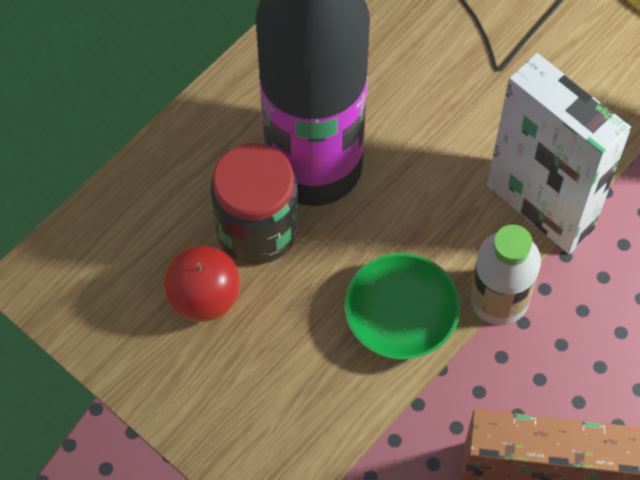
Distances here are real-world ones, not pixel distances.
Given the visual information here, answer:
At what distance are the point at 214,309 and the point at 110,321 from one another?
0.101 m

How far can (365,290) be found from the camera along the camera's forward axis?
1.363m

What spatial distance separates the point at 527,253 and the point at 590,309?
13.2 centimetres

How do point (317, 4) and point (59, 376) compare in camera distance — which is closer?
point (317, 4)

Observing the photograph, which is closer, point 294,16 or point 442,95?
point 294,16

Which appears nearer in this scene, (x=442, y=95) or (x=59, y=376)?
(x=442, y=95)

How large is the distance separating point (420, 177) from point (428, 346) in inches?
6.62

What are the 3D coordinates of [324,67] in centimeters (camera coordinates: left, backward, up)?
(-0.3, -119.9, 13.0)

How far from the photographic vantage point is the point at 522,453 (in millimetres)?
1224

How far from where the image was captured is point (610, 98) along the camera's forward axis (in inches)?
57.31

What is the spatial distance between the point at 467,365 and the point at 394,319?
0.073 m

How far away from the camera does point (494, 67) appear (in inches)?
57.74

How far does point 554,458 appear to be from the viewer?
1.222 m

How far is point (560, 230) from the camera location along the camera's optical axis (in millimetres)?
1368

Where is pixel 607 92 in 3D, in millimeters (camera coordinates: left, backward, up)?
(-264, -1458, 136)

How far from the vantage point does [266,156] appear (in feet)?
4.319

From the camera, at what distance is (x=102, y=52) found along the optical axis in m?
2.332
